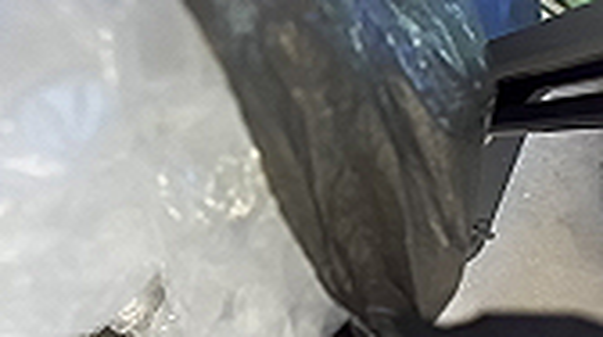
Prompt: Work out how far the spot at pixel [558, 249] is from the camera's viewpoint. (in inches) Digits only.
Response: 44.9

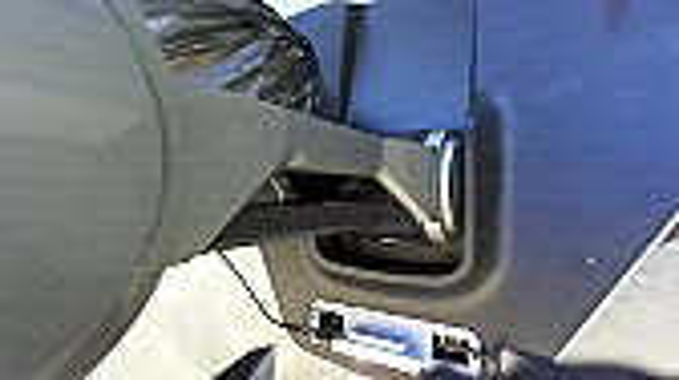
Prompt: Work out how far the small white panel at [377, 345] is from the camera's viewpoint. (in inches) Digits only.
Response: 18.4

